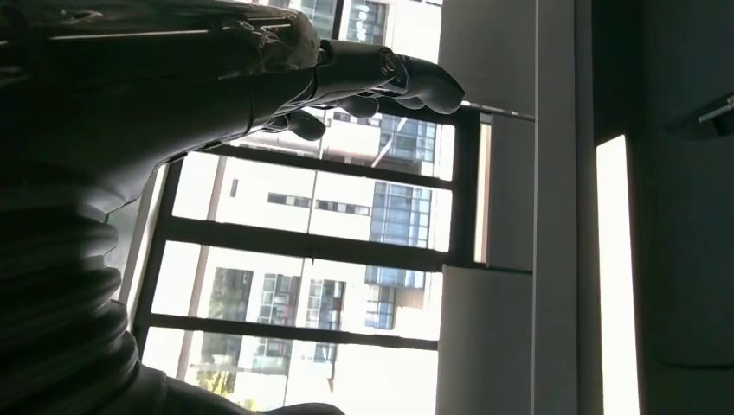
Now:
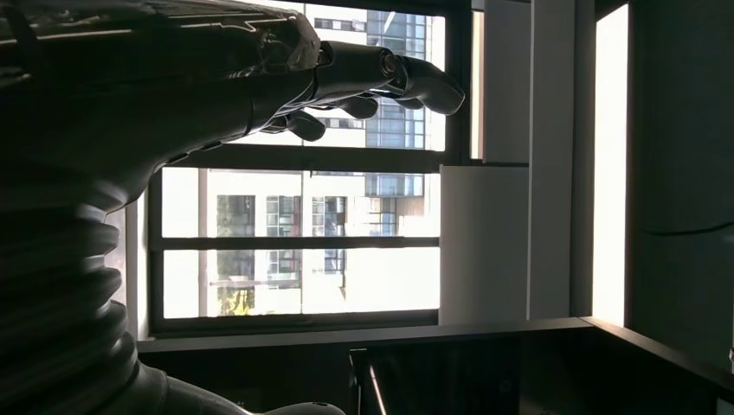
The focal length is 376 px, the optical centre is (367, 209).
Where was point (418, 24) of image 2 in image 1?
[431, 128]
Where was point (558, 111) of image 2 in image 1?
[562, 221]
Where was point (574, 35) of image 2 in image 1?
[577, 153]
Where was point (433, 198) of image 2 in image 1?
[433, 292]
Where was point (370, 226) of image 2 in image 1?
[367, 314]
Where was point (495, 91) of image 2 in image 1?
[501, 196]
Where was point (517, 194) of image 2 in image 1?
[519, 301]
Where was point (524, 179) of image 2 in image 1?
[528, 287]
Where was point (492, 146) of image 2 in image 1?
[496, 253]
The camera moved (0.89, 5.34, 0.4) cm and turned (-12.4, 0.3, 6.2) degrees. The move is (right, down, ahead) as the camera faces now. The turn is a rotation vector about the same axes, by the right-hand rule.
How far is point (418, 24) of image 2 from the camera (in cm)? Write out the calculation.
In image 1: (431, 128)
Lens distortion: small
With the camera's turn undone = (431, 128) rotated by (12.4, -0.3, -6.2) degrees = (419, 30)
Shift in y = 30 - 24 = 6 px, too small to triangulate
Depth by eye ≈ 260.6 cm
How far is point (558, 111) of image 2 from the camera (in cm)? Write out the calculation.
In image 1: (562, 221)
Lens distortion: small
With the camera's turn undone = (562, 221) rotated by (12.4, -0.3, -6.2) degrees = (560, 117)
Shift in y = 117 - 111 = 6 px, too small to triangulate
Depth by eye ≈ 238.1 cm
